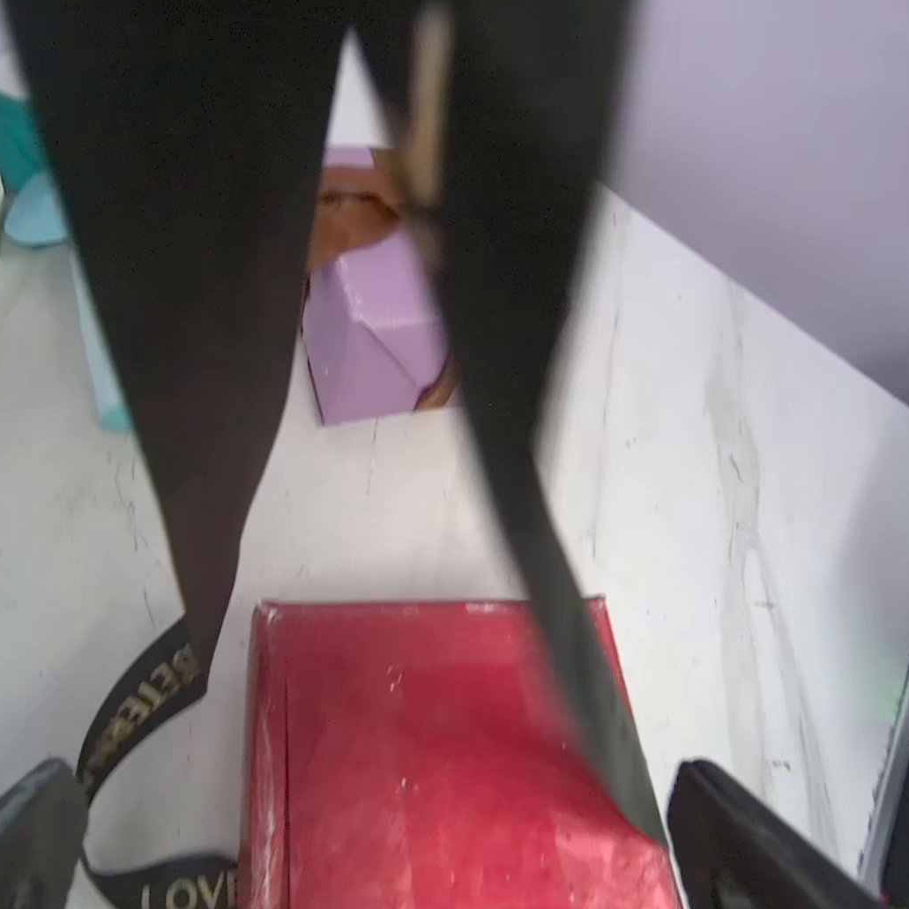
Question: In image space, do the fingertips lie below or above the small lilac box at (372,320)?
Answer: below

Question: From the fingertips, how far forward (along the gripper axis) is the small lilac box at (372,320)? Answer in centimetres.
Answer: 21.8 cm

